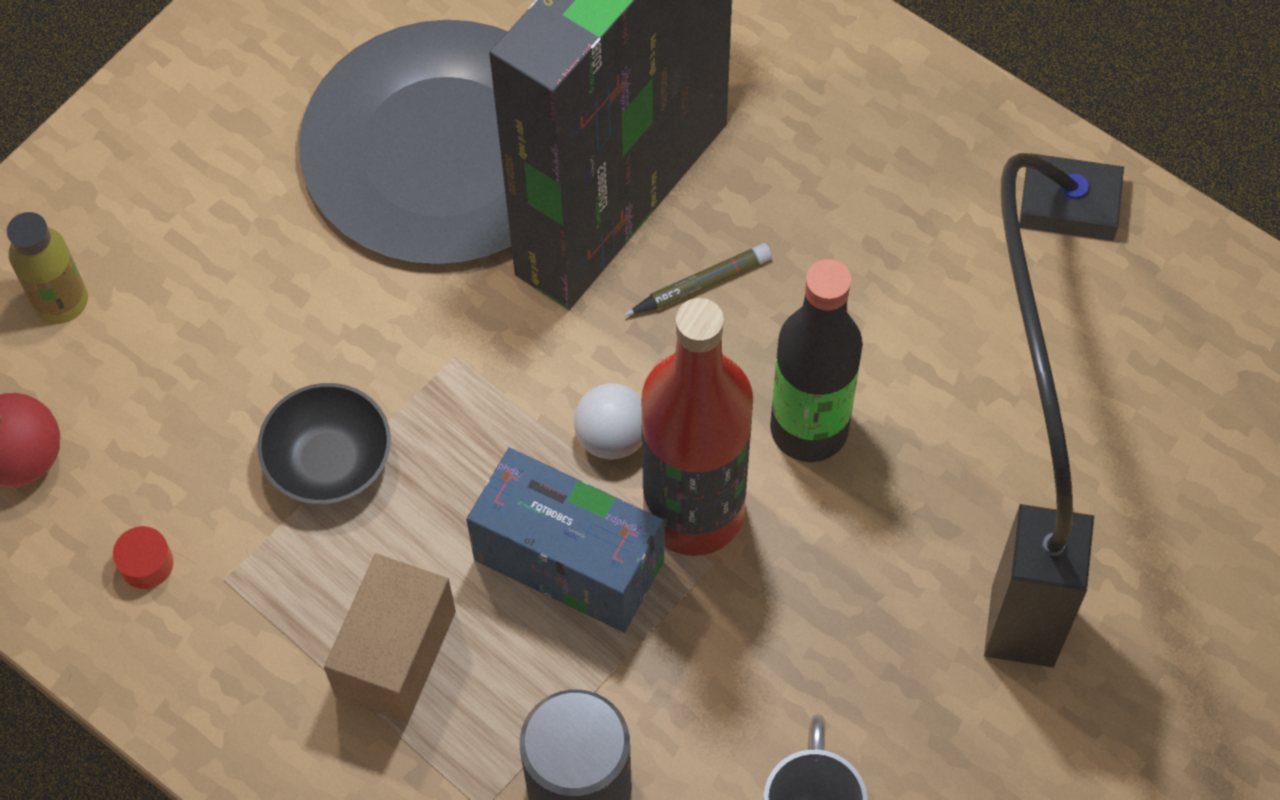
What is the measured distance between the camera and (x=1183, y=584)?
1.746m

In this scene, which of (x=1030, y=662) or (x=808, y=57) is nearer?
(x=1030, y=662)

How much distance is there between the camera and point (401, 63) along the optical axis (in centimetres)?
194.1

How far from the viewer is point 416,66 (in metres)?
1.942

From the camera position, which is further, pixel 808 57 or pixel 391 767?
pixel 808 57

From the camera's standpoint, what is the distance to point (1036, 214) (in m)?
1.857

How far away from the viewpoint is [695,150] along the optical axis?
1892 millimetres

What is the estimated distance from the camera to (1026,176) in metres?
1.877

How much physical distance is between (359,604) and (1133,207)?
69.4cm

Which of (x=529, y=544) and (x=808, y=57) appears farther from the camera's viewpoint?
(x=808, y=57)

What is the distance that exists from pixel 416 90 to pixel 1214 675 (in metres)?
0.780

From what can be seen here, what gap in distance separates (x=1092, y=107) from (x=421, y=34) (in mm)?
1053

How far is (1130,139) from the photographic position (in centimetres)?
271.6

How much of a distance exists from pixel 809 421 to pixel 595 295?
0.225 m

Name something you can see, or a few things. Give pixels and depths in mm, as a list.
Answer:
- ball [609,421]: 1748 mm
- box [601,125]: 1685 mm

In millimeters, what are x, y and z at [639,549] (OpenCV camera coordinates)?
(0, 105, 1675)

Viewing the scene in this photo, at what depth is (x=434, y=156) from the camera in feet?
6.263

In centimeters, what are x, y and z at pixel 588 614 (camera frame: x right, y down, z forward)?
(-3.8, 15.6, 173.5)
